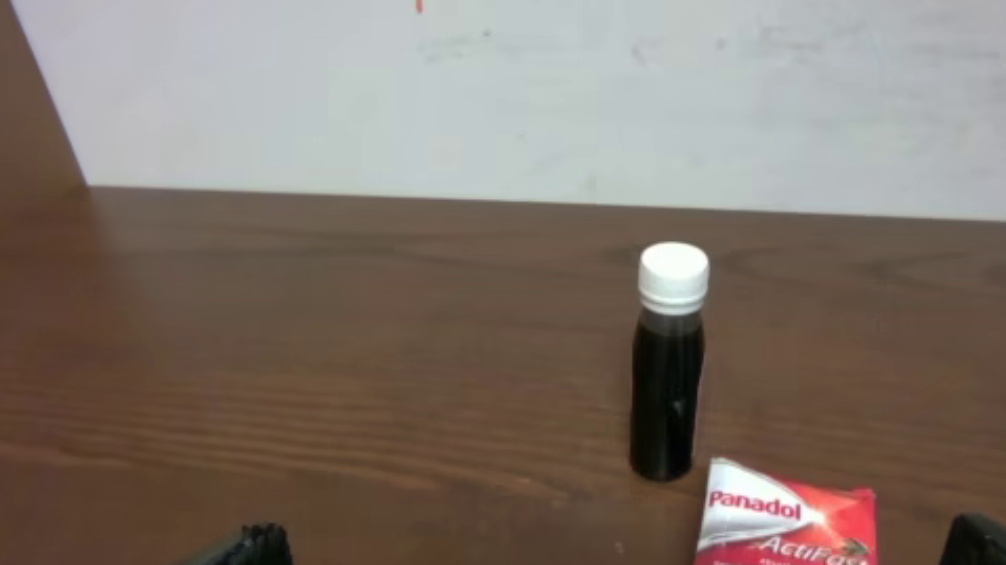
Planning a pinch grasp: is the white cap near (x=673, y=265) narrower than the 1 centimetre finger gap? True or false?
false
